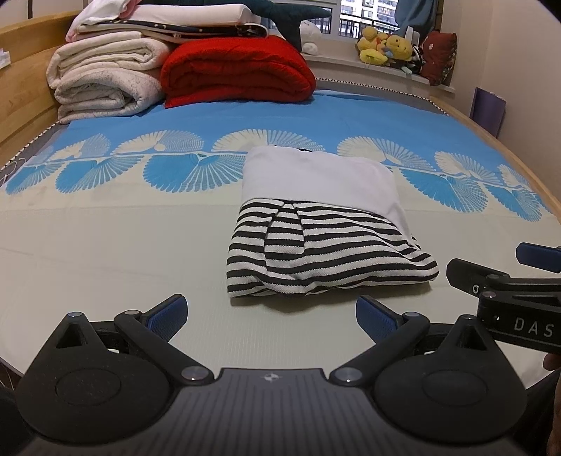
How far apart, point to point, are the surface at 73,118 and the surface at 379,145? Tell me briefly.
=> I'd say 47.9 inches.
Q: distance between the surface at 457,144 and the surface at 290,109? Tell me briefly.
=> The distance is about 25.1 inches.
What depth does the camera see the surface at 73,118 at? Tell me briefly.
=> The depth is 31.9 inches.
